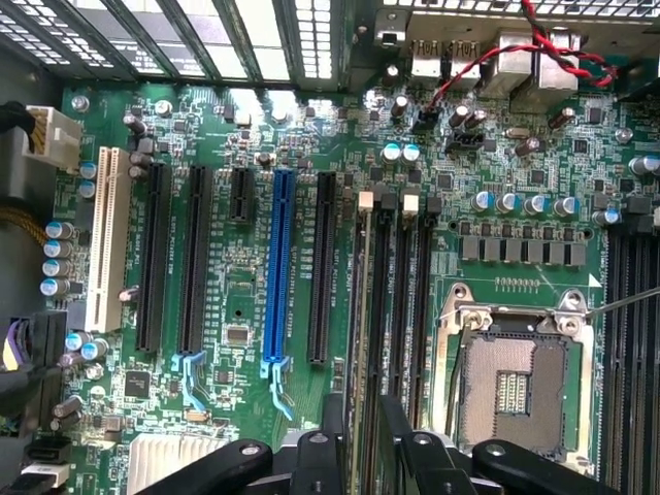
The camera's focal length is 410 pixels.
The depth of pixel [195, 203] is 19.3 cm.
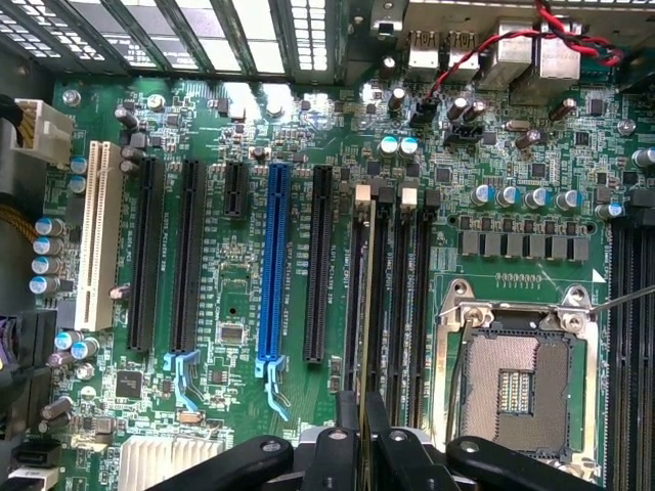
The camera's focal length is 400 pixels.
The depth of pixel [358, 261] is 19.2 cm.
